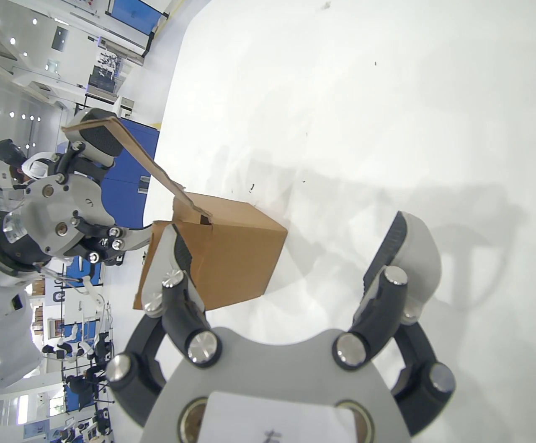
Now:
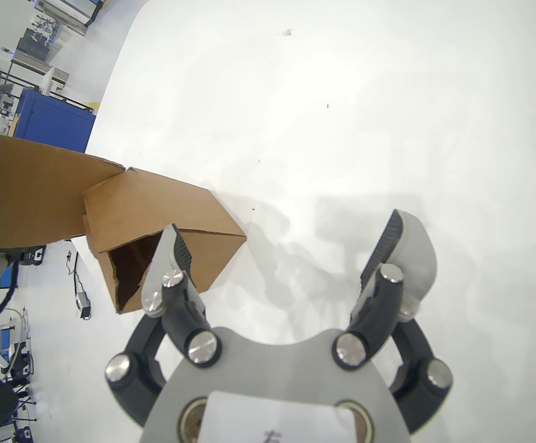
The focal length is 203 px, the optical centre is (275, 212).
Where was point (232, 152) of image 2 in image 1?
[279, 132]
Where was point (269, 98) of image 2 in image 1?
[312, 74]
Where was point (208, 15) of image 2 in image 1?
[248, 15]
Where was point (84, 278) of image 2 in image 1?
hidden
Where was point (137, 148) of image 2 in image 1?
[195, 148]
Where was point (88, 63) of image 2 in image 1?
[148, 89]
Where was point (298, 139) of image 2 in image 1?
[346, 106]
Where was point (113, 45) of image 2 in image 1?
[167, 69]
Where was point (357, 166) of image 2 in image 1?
[414, 119]
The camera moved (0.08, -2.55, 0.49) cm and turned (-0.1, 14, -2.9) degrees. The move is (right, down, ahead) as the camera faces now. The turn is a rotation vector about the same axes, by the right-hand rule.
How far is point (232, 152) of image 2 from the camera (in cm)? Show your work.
In image 1: (279, 132)
Lens distortion: small
Without the rotation = (279, 132) rotated by (0.1, -14, 2.9) degrees = (233, 129)
Shift in y = 129 - 152 = -23 px
Pixels from centre = 129 - 212 = -83 px
Depth = (focal length × move down - pixels from centre × move ahead) / shift = (203 × (-2.55) - (-83) × 0.49) / (-23) = (-517.65 - (-40.67)) / (-23) = -476.98 / (-23) = 20.7 cm
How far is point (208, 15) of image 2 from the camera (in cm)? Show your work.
In image 1: (248, 15)
Lens distortion: too large to triangulate
Depth by eye ≈ 28.8 cm
